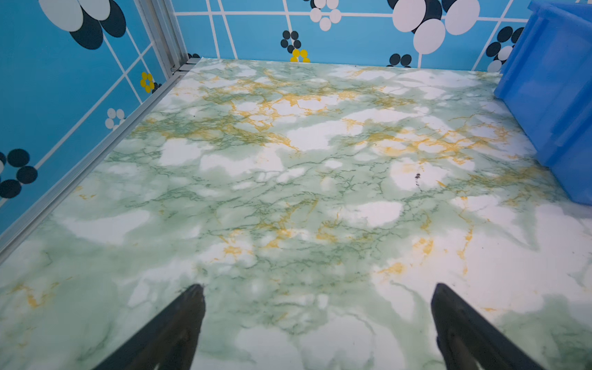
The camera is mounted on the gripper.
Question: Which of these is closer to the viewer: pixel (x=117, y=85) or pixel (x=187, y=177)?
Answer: pixel (x=187, y=177)

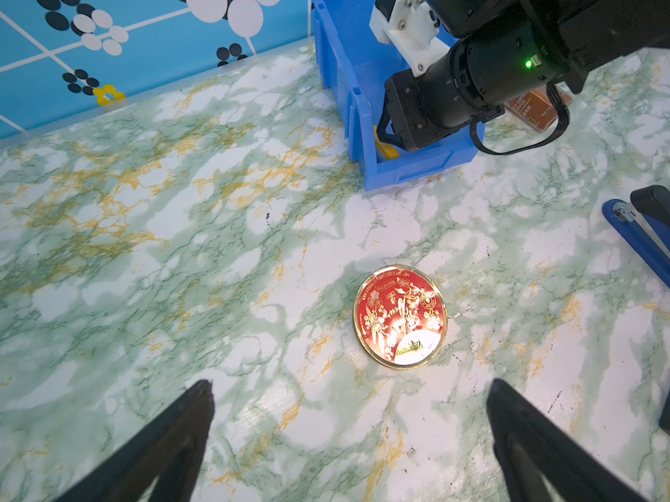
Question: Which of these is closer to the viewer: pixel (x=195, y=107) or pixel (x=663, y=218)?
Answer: pixel (x=663, y=218)

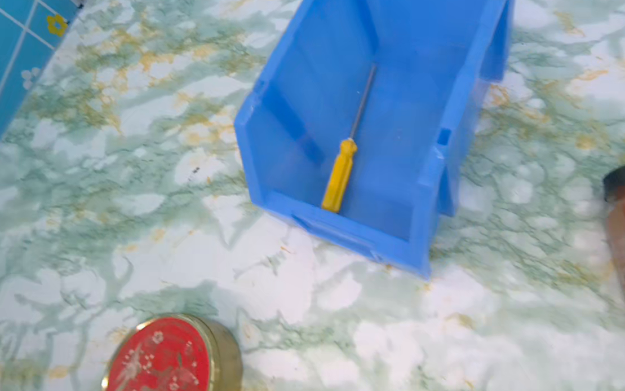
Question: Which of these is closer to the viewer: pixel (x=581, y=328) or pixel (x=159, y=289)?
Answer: pixel (x=581, y=328)

